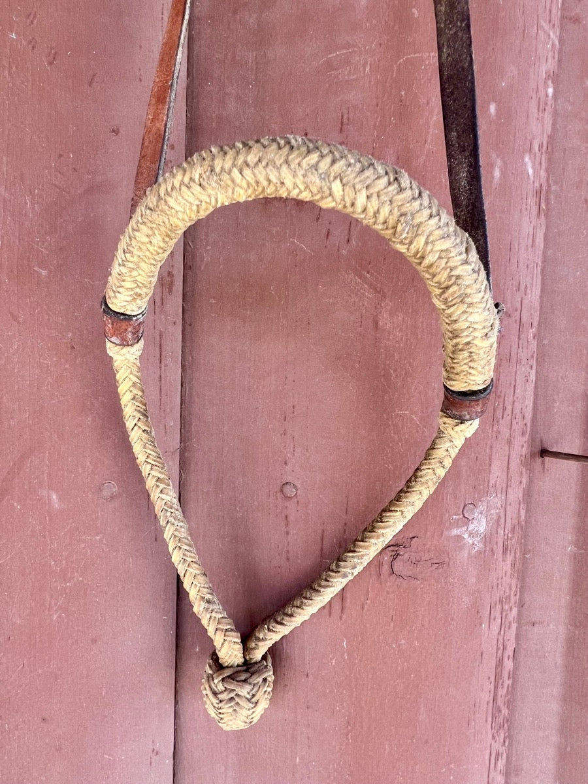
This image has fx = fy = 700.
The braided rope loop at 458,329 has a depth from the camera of 13.0in.
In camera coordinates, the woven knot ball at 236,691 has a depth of 15.5in.
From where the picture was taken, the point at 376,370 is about 16.4in away.
